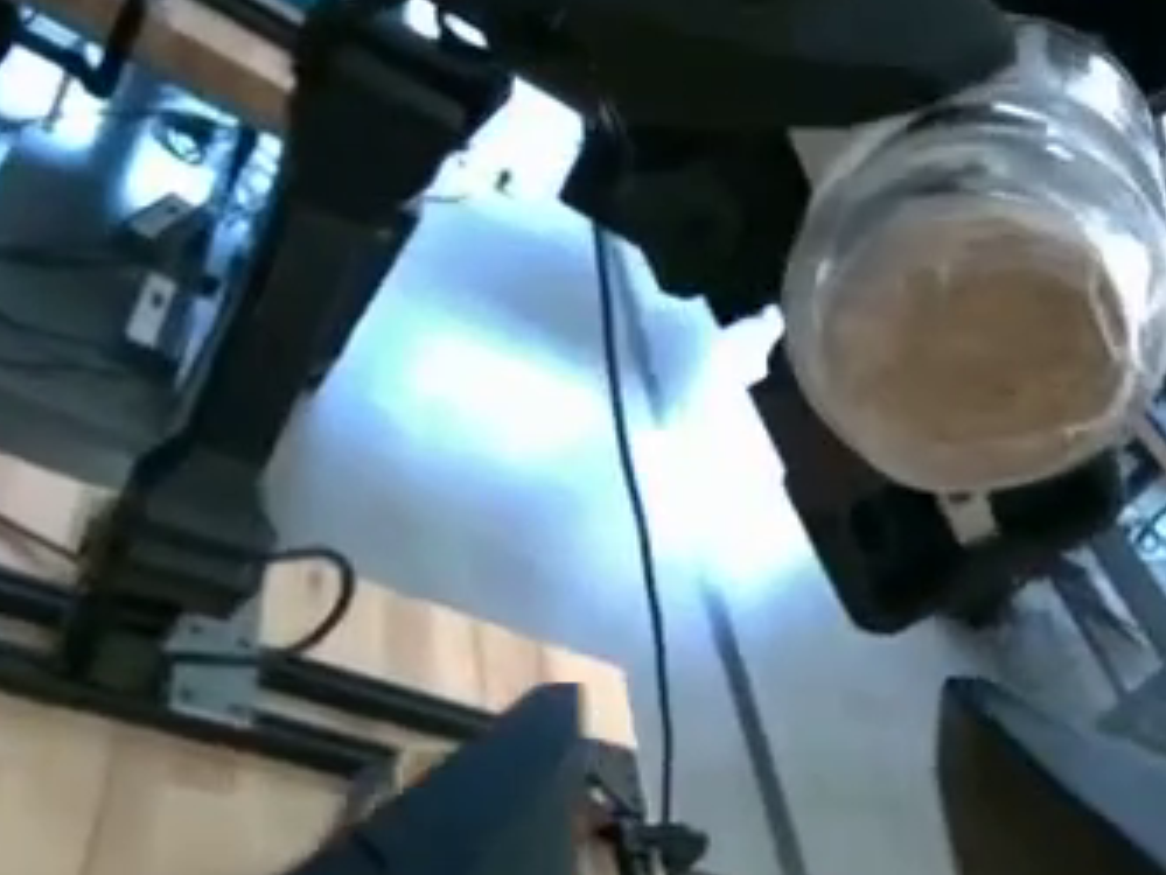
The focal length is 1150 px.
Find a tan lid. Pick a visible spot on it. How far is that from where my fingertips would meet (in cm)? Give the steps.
Where the fingertips would meet: at (787, 746), depth ≈ 10.9 cm
Tan lid: at (982, 295), depth ≈ 10.8 cm
Forward = object depth - fingertip depth = 10.8 - 10.9 = -0.1 cm
Right of the fingertips ≈ 1.8 cm
Down from the fingertips ≈ -4.3 cm
Straight-line distance = √(forward² + right² + down²) = √((-0.1)² + 1.8² + (-4.3)²) = 4.7 cm
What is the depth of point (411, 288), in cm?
314.7
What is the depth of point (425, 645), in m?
0.851
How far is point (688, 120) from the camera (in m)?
0.151
